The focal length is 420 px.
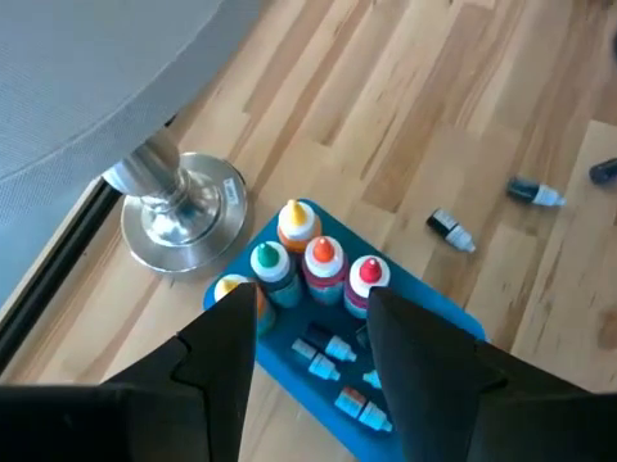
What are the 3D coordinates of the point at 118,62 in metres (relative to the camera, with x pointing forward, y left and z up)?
(0.109, 0.051, 0.046)

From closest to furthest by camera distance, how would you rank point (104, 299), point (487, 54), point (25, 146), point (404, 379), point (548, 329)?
point (404, 379) → point (25, 146) → point (548, 329) → point (104, 299) → point (487, 54)

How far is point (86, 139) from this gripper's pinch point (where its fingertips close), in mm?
81

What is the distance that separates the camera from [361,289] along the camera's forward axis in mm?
296

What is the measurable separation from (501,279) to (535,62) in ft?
0.844

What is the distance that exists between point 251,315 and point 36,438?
0.187 feet

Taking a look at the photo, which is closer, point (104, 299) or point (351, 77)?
point (104, 299)

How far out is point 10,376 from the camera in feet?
1.247

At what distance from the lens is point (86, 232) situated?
425mm

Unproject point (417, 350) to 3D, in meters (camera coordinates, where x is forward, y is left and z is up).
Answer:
(0.079, -0.020, -0.022)

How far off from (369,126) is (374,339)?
38.3 centimetres

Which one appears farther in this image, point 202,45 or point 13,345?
point 13,345

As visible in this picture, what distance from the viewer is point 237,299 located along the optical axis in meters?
0.092

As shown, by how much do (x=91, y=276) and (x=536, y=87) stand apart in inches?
20.03

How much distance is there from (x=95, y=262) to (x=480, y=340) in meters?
0.426

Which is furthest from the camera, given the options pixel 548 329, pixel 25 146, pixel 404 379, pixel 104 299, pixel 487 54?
pixel 487 54

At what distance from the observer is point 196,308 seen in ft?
1.292

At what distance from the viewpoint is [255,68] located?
50.0 centimetres

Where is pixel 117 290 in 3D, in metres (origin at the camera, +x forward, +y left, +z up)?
(0.406, 0.192, -0.060)

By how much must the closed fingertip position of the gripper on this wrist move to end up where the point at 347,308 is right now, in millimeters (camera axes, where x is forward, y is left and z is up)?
(252, -30, -47)

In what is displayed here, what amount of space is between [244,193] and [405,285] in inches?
6.83

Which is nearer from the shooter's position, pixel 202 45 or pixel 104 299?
pixel 202 45

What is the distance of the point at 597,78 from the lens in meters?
0.456

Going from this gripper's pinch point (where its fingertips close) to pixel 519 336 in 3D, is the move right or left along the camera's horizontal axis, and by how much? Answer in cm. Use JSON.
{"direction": "right", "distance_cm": 17.5}

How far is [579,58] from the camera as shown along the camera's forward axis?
469 mm

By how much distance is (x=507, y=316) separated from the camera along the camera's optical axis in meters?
0.369

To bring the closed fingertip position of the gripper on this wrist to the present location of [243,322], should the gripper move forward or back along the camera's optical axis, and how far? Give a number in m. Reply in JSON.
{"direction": "back", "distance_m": 0.028}
